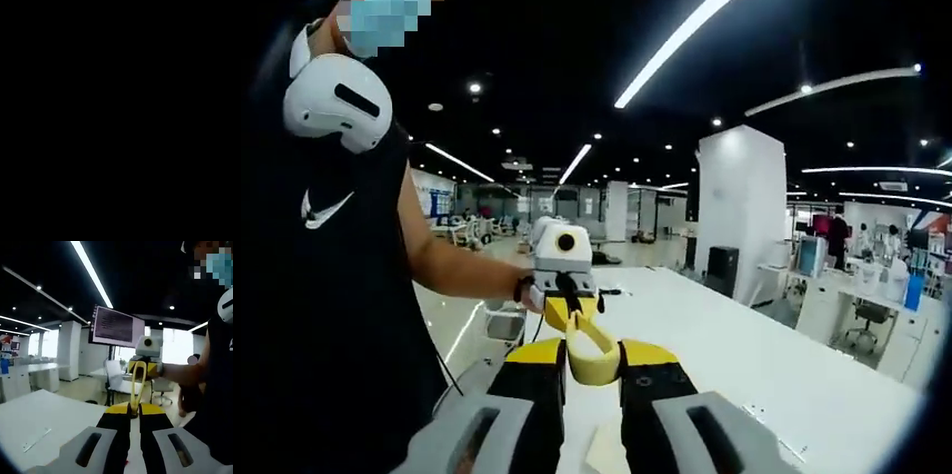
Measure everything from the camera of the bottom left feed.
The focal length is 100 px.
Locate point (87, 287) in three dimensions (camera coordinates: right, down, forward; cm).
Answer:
(-91.3, -194.6, 232.0)

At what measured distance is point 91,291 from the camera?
8.336ft

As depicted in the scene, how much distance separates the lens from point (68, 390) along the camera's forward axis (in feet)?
10.036

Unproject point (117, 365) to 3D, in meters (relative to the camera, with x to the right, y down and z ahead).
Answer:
(0.013, 0.093, 1.132)

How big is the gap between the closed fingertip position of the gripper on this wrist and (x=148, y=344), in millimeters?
212

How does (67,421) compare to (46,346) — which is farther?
(46,346)

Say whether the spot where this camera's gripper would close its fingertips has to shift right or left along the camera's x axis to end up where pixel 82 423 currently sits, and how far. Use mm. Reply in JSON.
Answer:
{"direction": "left", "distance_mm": 260}

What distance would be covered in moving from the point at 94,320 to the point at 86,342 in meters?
4.494

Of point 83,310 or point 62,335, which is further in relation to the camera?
point 62,335

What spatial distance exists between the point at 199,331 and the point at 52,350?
7488 mm

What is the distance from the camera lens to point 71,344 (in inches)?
158.74

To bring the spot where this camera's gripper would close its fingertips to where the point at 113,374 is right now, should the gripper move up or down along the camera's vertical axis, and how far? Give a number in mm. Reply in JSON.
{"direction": "down", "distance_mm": 118}

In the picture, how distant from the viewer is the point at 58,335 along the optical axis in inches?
176.22

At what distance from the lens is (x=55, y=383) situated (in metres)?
2.803

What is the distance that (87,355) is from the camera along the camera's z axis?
16.342 feet

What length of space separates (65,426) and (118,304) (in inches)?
139.16

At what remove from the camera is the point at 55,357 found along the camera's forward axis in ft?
13.755

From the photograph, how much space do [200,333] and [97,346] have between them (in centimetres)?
538.6

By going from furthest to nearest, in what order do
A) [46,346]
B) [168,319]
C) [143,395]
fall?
[46,346] → [168,319] → [143,395]

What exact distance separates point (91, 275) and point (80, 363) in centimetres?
427.3

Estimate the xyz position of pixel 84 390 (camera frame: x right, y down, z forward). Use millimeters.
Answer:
(-1105, 1085, 3189)

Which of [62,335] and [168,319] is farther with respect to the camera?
[62,335]

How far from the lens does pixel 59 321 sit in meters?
4.274

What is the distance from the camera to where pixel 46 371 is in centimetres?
251.1

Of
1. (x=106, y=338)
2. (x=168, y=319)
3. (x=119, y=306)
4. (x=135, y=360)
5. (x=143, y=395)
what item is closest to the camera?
(x=135, y=360)

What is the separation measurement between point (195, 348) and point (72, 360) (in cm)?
578.9

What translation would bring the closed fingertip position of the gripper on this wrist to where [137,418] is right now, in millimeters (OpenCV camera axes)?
(118, 385, 510)
